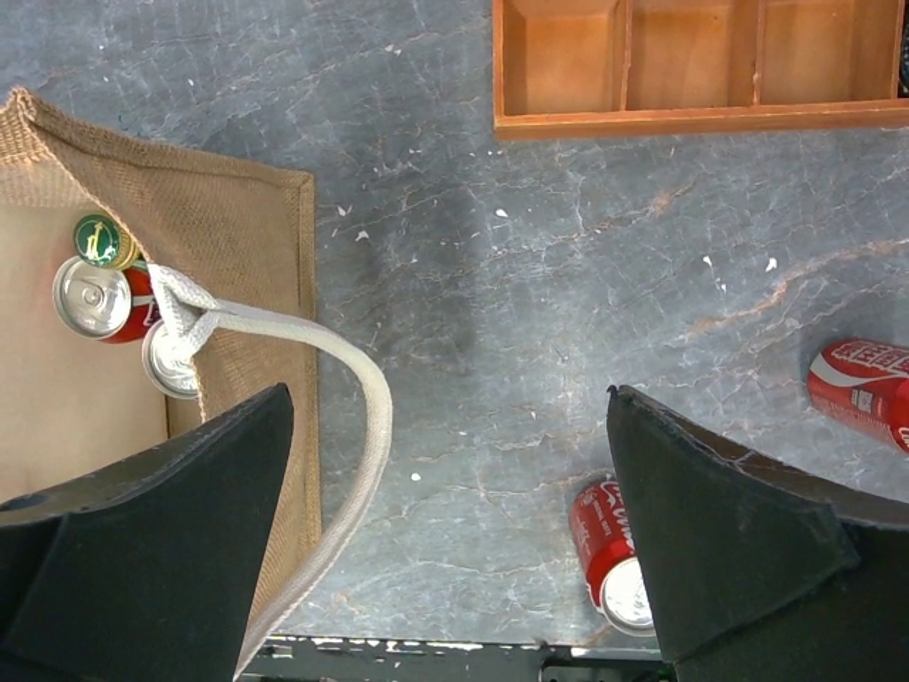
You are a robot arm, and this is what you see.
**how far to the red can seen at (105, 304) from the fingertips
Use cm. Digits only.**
29.4

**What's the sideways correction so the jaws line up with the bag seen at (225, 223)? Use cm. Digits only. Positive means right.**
-12.8

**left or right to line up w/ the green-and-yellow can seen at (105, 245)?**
left

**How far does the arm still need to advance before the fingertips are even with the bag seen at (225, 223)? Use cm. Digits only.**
17.0

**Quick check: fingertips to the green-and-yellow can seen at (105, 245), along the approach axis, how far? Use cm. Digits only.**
12.2

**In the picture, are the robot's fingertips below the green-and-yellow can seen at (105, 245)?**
yes

